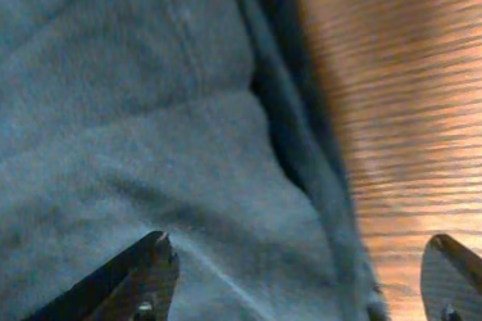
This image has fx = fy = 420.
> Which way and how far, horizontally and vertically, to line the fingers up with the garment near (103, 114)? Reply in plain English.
Adjust 2.9 inches to the left and 0.1 inches up.
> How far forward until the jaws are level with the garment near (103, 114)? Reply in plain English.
Approx. 2.6 inches.
